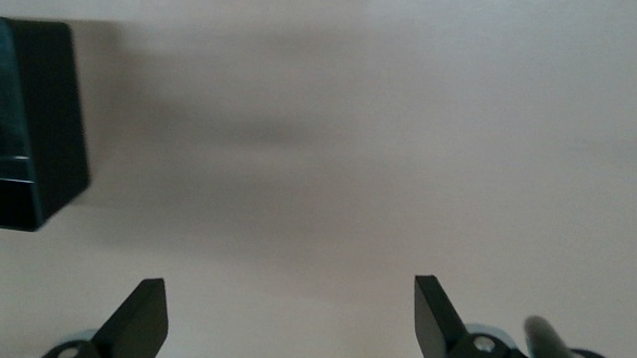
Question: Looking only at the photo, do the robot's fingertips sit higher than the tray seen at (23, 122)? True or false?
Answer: false

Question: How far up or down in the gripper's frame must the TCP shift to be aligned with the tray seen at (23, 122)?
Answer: up 3.6 centimetres

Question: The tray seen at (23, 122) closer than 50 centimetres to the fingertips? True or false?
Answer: true

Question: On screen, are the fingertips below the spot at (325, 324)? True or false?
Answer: false

